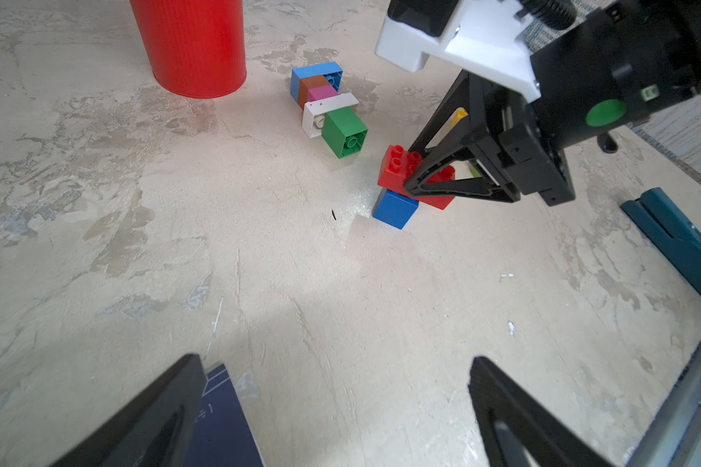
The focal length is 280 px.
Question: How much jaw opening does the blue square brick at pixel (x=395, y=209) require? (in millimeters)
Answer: I'd estimate 34 mm.

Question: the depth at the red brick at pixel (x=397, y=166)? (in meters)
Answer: Estimated at 0.239 m.

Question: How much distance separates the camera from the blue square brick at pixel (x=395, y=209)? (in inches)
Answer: That's 10.2 in.

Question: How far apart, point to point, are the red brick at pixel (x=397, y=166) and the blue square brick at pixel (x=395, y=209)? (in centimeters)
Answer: My estimate is 4.0 cm.

